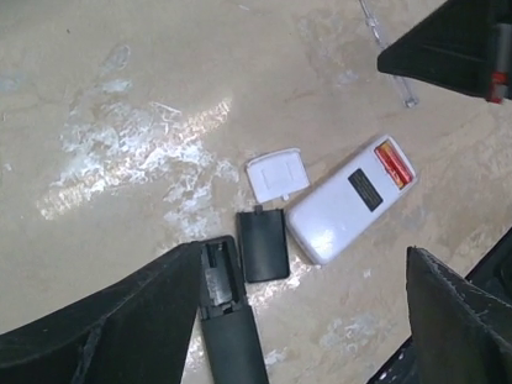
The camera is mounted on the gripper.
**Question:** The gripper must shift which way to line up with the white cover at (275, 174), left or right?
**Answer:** Left.

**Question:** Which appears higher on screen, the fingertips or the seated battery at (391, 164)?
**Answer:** The seated battery at (391, 164).

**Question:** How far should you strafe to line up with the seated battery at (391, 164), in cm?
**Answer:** Right: 7 centimeters.

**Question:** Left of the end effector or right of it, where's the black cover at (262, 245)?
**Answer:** Left.

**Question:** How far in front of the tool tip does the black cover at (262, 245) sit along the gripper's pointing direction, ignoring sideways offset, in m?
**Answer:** 0.13 meters.

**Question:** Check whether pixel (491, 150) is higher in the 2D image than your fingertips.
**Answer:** Yes.

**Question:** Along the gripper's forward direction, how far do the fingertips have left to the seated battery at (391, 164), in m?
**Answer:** 0.22 meters.

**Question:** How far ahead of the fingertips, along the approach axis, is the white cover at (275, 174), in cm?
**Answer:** 19 centimeters.

